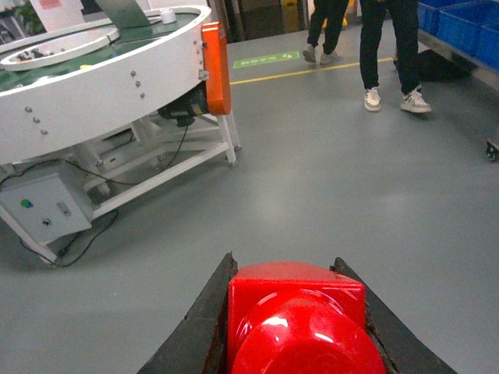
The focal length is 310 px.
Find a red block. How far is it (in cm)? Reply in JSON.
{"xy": [297, 313], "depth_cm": 6.5}
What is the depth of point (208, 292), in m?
0.072
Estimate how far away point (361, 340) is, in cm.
7.8
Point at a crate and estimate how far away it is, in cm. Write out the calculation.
Location: (487, 52)
Endpoints: (487, 25), (487, 64)
Size in the image = 64 − 25 = 39 px
Real size ≈ 19.7 cm
Distance = focal length × real size ÷ size in the image = 310 × 19.7 ÷ 39 = 156.6 cm
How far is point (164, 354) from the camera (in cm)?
6.3
